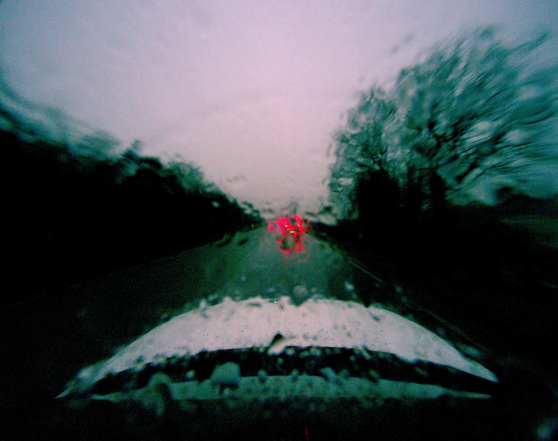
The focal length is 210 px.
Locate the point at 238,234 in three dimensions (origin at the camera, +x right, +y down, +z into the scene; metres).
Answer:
(-5.05, 1.75, 23.83)

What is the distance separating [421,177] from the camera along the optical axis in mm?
19901

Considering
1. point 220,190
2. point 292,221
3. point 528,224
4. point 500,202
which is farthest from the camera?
point 220,190

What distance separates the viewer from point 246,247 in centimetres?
1187

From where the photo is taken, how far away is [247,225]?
40.5 meters

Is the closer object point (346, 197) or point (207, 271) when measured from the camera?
point (207, 271)

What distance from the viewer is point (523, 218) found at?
1082 centimetres

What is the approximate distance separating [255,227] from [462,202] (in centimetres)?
3300

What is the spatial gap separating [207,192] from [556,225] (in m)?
28.7

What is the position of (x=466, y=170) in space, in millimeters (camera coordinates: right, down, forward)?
(15627, -4100, 17801)

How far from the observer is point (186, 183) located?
22423 millimetres

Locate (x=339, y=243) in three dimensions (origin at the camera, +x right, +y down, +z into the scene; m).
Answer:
(3.63, 1.52, 13.43)

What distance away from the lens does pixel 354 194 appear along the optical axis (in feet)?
82.6

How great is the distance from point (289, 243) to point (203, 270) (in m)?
12.5

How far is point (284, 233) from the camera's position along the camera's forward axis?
18.7 metres

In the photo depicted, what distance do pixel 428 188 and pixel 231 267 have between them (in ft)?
63.9

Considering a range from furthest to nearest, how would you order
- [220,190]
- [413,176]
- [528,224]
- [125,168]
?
1. [220,190]
2. [413,176]
3. [125,168]
4. [528,224]

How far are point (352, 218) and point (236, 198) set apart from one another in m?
33.2

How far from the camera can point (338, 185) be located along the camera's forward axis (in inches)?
1033

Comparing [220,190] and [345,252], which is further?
[220,190]

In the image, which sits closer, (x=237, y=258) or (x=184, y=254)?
(x=237, y=258)

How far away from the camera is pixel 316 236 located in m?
19.5

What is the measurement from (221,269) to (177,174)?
15.1 metres
